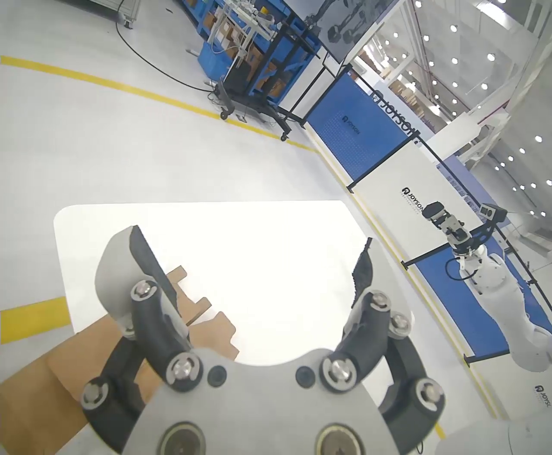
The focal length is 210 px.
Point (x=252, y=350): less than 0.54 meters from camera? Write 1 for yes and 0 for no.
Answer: 1
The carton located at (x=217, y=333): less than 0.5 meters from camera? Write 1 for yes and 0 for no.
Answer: 1
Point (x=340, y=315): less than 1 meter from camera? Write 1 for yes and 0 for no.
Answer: 1
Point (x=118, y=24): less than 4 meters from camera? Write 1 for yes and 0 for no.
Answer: 1
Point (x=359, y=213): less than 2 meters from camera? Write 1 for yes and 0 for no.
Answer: 0
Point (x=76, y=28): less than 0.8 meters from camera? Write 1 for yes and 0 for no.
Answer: 0
